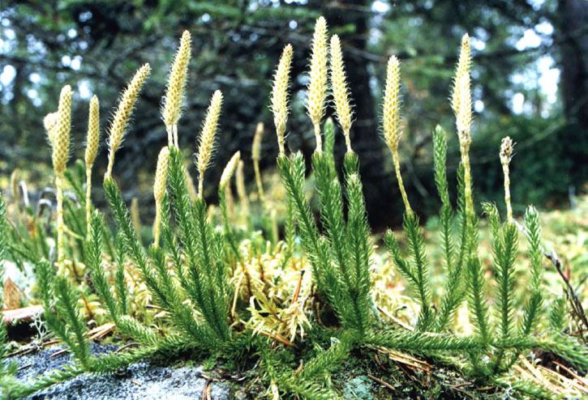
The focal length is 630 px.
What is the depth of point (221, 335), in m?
0.262
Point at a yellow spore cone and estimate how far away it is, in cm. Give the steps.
Location: (464, 116)
Opposite edges: (464, 35), (467, 214)
Size in the image = √((467 - 464)² + (214 - 35)²) = 179 px
True size ≈ 6.6 cm
Distance = focal length × true size / size in the image = 630 × 6.6 / 179 = 23.2 cm
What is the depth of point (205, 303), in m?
0.254
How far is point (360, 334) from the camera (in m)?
0.254
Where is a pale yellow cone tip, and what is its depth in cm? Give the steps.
Location: (318, 78)
Opposite edges: (316, 148), (321, 17)
Size in the image = √((321 - 316)² + (148 - 17)²) = 131 px
True size ≈ 5.0 cm
Distance = focal length × true size / size in the image = 630 × 5.0 / 131 = 24.0 cm
